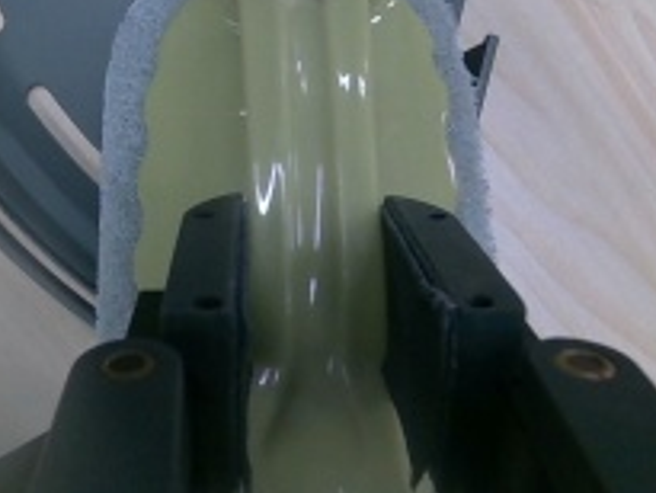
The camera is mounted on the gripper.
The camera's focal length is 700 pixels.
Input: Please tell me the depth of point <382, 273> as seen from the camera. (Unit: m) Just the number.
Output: 0.097
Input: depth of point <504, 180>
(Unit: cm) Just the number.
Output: 25.0
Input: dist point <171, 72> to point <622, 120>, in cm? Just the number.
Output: 19.4
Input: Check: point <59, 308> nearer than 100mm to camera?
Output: No
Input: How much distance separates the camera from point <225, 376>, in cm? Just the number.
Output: 7.8
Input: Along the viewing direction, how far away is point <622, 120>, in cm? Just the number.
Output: 25.6
